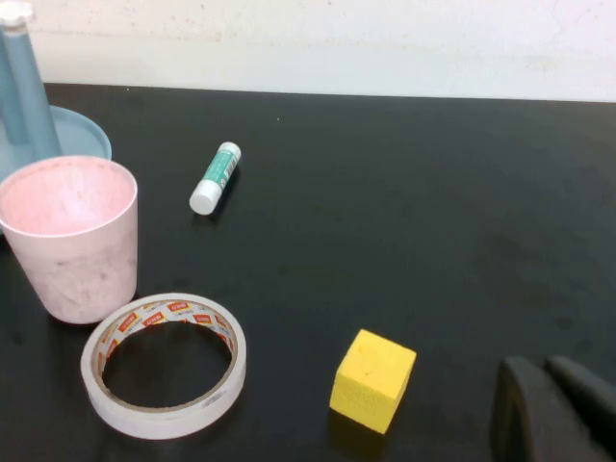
Input: Splitting the picture with one vertical line so the cup and the yellow cube at pixel (x=372, y=380) land on different sides, which side gets the yellow cube at pixel (x=372, y=380): right or left?
Output: right
Input: After a quarter turn clockwise, is the cup above or below the yellow cube at pixel (x=372, y=380)?
Output: above
